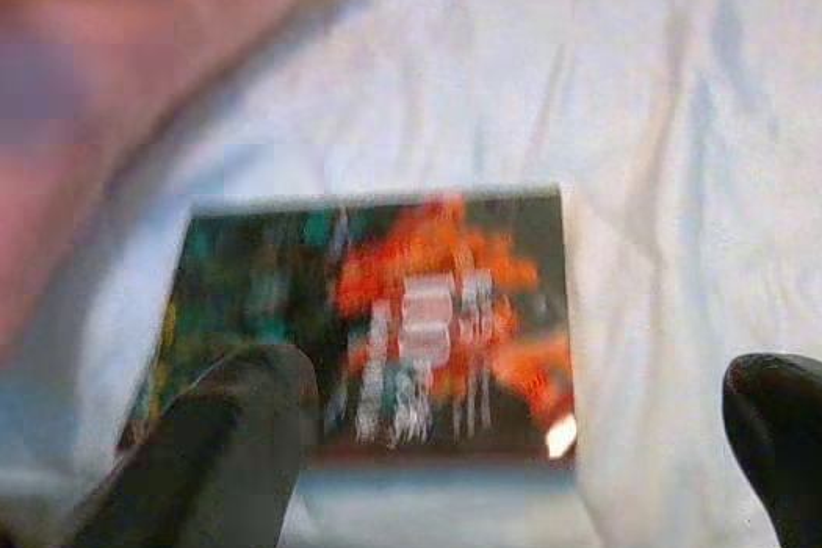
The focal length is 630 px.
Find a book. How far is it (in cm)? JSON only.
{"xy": [423, 304], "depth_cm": 28.9}
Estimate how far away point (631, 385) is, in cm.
27.4
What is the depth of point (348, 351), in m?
0.282
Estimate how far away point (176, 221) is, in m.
0.333
